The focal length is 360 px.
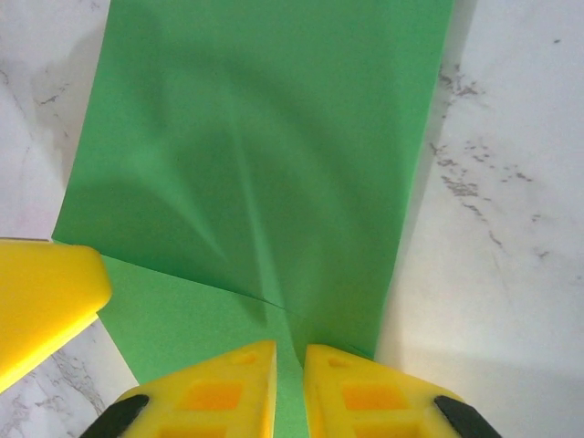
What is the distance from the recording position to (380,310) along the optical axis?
81mm

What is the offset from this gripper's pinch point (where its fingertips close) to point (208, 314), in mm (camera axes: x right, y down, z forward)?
(-25, -9, 13)

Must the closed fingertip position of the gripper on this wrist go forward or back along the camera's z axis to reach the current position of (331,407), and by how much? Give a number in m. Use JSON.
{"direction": "back", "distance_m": 0.032}

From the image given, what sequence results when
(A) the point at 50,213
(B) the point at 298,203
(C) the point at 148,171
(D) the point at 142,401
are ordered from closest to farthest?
(D) the point at 142,401 < (B) the point at 298,203 < (C) the point at 148,171 < (A) the point at 50,213

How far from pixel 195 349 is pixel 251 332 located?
0.89 inches

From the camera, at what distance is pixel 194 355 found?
111 millimetres

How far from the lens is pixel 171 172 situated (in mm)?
109

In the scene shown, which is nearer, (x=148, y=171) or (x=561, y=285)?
(x=561, y=285)

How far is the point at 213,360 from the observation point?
0.258 feet

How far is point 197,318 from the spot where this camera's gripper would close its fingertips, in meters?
0.034

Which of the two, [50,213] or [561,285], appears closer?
[561,285]

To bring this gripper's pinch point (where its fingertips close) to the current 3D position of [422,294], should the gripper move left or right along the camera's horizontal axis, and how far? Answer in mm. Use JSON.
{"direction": "right", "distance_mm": 28}

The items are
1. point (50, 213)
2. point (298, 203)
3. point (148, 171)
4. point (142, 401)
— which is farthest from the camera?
point (50, 213)

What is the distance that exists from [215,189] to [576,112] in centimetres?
8.1

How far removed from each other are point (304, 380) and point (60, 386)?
0.134 metres

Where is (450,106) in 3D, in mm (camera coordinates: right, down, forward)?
(31, -23, 71)

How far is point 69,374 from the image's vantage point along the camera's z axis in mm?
158

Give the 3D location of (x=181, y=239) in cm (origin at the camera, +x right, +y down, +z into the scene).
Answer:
(-3.4, 0.5, 11.0)

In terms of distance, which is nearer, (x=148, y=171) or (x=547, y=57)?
(x=547, y=57)

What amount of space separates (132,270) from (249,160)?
60 millimetres

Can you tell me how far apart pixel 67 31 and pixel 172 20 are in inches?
2.26

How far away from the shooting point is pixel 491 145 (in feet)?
0.222

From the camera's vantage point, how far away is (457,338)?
75mm

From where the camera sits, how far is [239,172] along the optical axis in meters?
0.096

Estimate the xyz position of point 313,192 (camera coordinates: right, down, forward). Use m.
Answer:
(0.005, -0.007, 0.085)

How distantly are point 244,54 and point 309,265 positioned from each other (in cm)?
5.6

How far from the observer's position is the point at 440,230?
0.074 metres
